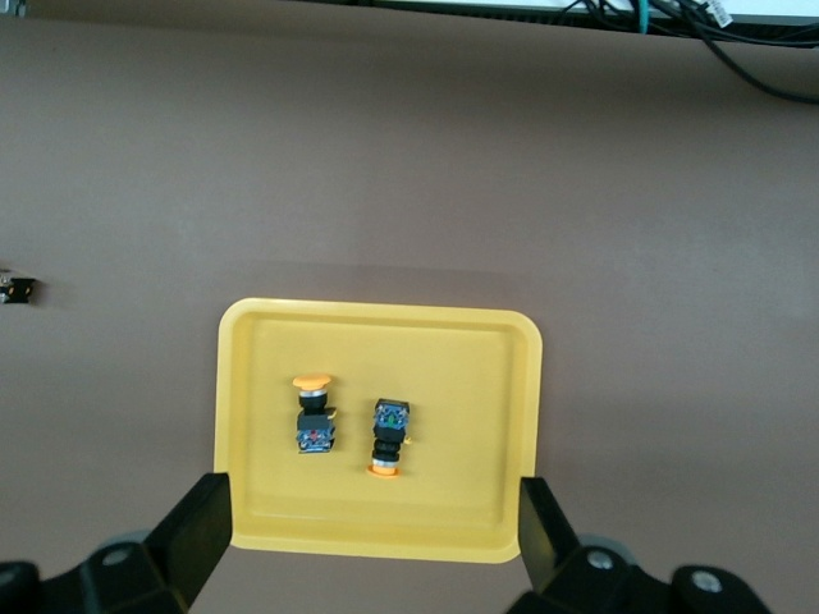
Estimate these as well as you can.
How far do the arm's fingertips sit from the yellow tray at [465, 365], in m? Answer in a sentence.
Measured from the fingertips, the yellow tray at [465, 365] is 0.375 m away.
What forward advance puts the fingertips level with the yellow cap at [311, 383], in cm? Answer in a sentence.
Measured along the approach axis, the fingertips are short of the yellow cap at [311, 383] by 33.8 cm.
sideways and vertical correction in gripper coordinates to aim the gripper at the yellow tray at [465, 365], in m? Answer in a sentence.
To line the gripper up with the yellow tray at [465, 365] in its own frame, it should move 0.070 m right and 0.043 m down.
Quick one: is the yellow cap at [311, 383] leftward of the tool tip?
Yep.
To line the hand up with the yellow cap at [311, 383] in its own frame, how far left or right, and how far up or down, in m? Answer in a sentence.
To line the gripper up with the yellow cap at [311, 383] in its own frame, it should move 0.089 m left and 0.055 m down.
